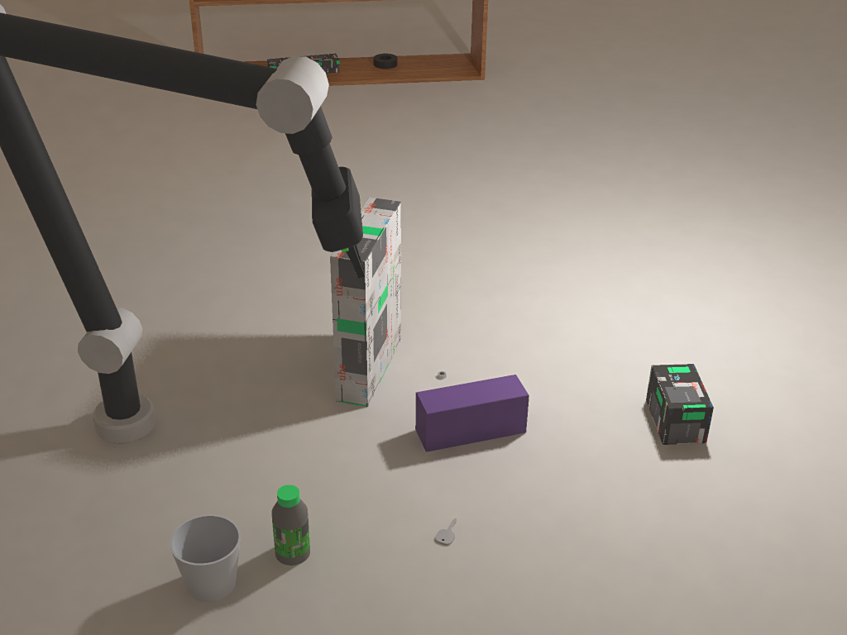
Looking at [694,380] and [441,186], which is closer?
[694,380]

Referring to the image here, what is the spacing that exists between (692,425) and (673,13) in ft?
6.800

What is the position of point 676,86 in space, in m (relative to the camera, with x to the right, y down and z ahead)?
(0.670, -0.613, 2.957)

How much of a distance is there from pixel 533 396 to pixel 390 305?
11.08 inches

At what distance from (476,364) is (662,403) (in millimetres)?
340

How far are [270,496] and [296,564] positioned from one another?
0.144 metres

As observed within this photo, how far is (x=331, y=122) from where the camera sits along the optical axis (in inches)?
107.86

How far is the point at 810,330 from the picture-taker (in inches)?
79.24

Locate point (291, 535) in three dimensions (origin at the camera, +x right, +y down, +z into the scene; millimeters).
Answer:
(-177, 292, 1494)

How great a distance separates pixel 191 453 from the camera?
1.715 metres

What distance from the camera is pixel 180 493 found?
5.387 feet

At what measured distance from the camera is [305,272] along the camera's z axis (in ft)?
7.081

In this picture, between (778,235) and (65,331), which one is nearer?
(65,331)

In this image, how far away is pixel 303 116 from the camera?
133.5 centimetres

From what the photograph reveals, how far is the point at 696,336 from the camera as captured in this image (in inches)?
78.40

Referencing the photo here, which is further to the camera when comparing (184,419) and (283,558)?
(184,419)

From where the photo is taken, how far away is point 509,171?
252.9cm
